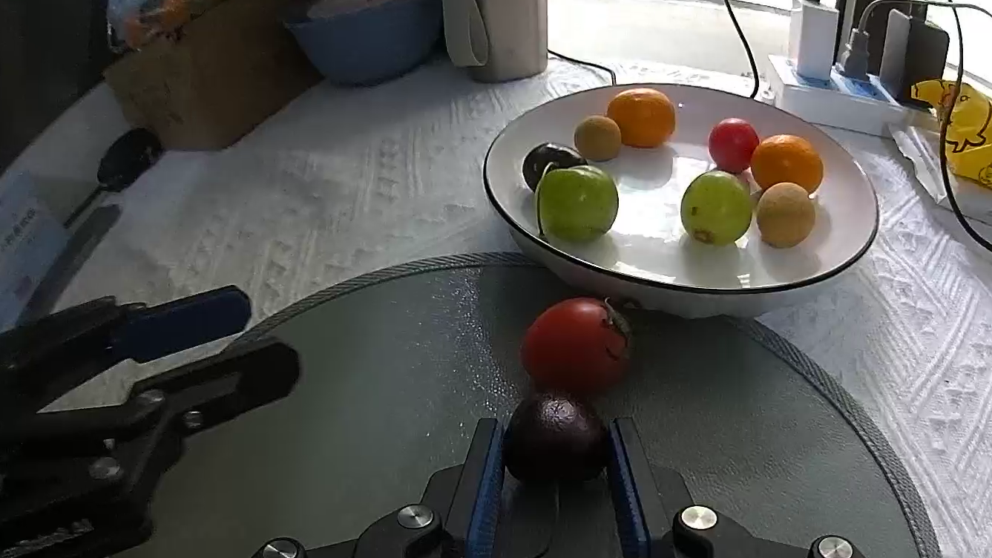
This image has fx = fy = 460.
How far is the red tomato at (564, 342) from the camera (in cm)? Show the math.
Real span ~ 3.1 cm
Endpoints: (525, 335), (629, 355)
Span in pixels = sqrt((629 - 525)**2 + (355 - 335)**2) = 106 px
Distance from the camera = focal length * real span / span in pixels = 460 * 3.1 / 106 = 13.5 cm
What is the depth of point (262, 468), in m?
0.135
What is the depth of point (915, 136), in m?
0.217
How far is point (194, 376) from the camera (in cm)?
9.3
